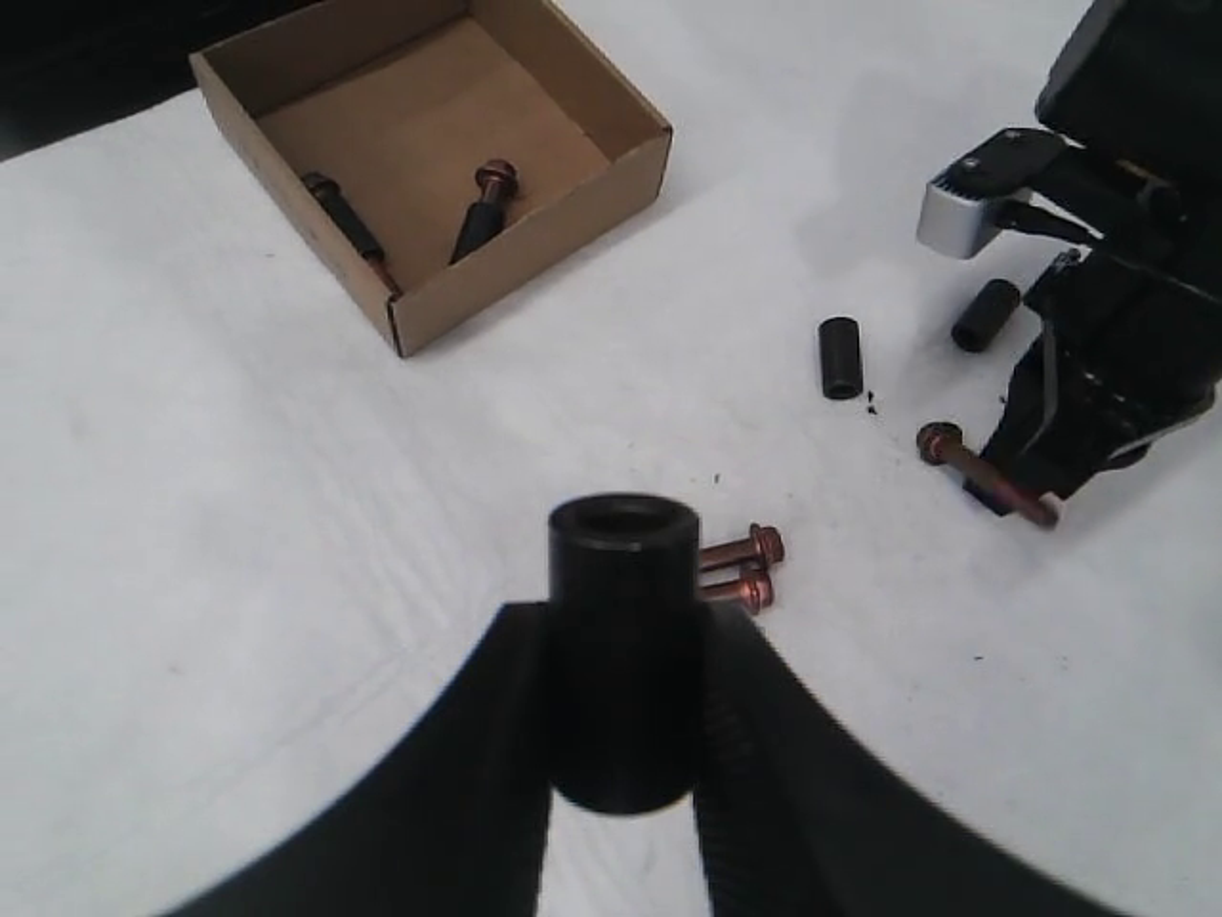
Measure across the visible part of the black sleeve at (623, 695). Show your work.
Actual size ≈ 3.7 cm
Endpoints: (623, 493), (623, 814)
Size in the image = 814 − 493 = 321 px
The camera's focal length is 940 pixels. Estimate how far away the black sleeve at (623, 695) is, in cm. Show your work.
Distance from the camera = focal length × actual size / size in the image = 940 × 3.7 / 321 = 10.8 cm
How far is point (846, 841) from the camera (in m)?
0.068
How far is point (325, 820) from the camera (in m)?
0.072
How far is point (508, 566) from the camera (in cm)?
36.6
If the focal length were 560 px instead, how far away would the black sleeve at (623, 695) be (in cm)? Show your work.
Distance from the camera = focal length × actual size / size in the image = 560 × 3.7 / 321 = 6.5 cm
